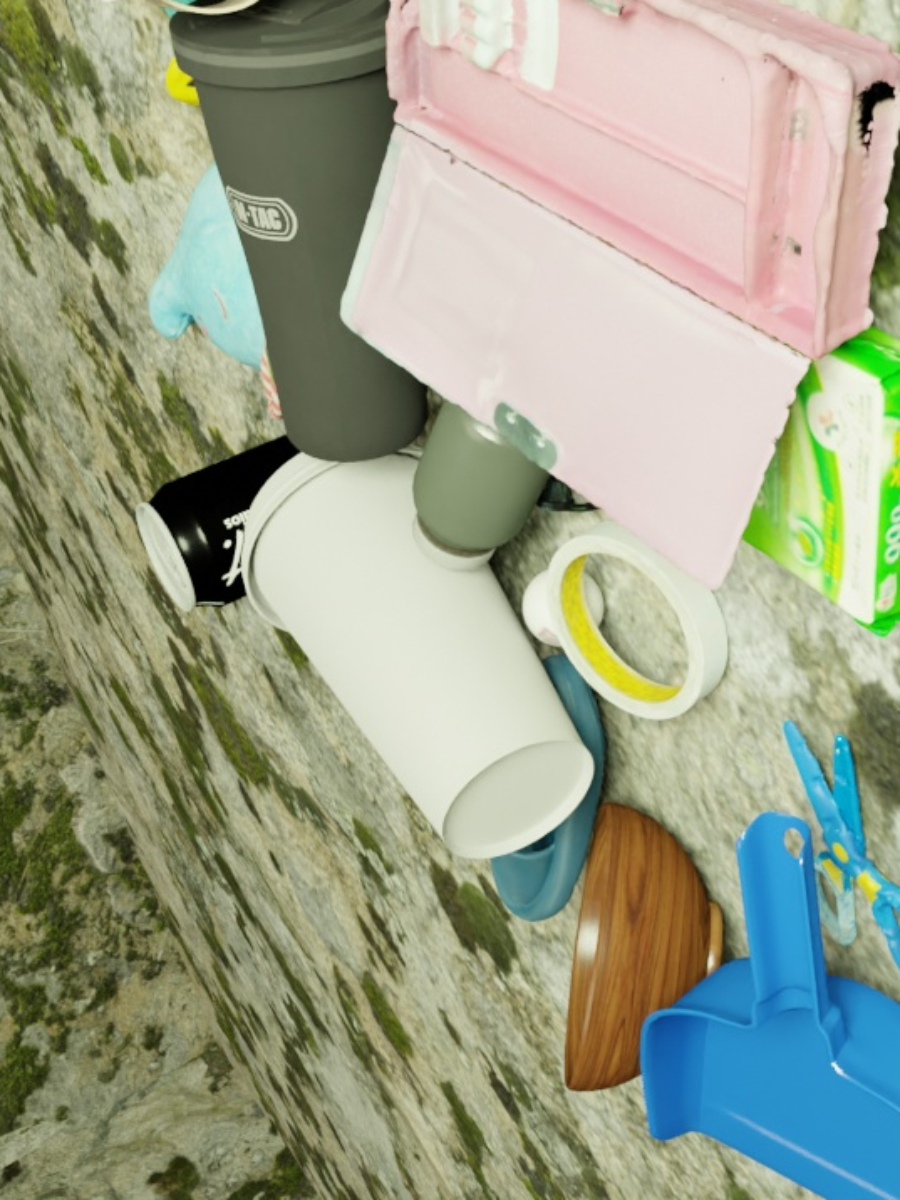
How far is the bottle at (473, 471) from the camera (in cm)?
72.9
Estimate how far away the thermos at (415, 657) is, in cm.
79.6
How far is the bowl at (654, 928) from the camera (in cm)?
79.6
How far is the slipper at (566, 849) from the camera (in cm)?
86.6
